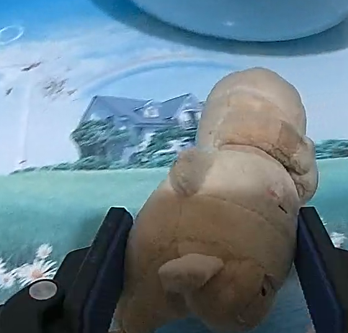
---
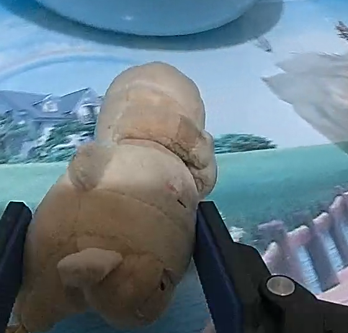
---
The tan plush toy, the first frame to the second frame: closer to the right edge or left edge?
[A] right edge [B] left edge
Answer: [B]
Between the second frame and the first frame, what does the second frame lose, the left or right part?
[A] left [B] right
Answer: [A]
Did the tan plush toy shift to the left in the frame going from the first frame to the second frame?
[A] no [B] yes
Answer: [B]
